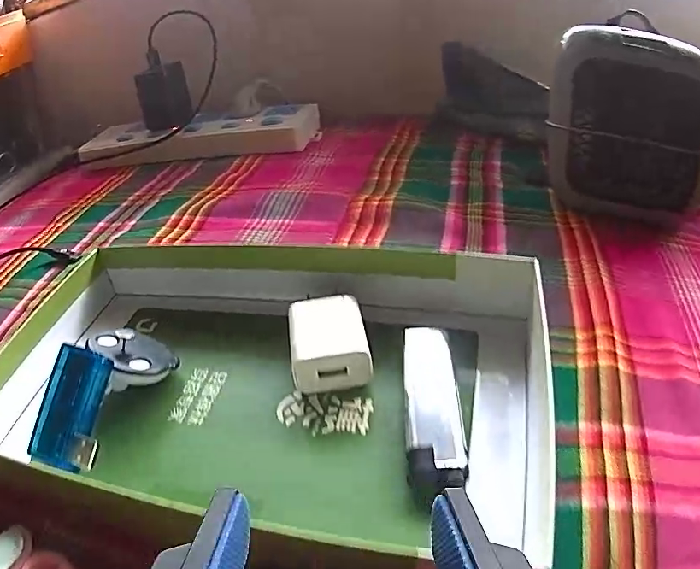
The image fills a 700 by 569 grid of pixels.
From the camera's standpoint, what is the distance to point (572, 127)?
319 mm

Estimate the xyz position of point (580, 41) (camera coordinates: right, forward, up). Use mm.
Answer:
(148, 295, 164)

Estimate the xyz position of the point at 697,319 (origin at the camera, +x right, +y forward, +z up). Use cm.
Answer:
(19.6, 25.0, -1.1)

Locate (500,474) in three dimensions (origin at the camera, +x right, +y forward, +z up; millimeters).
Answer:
(57, 182, -69)

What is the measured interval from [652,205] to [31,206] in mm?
551

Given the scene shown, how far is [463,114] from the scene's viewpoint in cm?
50.2

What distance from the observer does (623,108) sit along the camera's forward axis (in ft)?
0.971

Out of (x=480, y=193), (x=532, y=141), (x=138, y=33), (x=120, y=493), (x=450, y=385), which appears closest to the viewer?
(x=120, y=493)

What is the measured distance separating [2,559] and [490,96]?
50.9cm

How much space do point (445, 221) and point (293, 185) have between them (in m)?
0.128

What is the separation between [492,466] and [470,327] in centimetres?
7.8

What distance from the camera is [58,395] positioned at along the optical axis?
0.645 ft

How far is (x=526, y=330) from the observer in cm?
24.2

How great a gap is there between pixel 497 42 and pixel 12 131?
0.596 metres

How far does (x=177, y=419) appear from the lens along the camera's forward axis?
8.45 inches

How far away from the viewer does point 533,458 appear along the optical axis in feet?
0.580

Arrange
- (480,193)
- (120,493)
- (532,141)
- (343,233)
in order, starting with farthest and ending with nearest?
1. (532,141)
2. (480,193)
3. (343,233)
4. (120,493)

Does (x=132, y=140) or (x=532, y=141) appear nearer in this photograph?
(x=532, y=141)

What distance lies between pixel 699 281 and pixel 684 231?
0.218ft

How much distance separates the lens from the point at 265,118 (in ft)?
1.609

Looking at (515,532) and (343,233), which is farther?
(343,233)

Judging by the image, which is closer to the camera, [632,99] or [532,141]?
[632,99]

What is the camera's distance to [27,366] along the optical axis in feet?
0.754
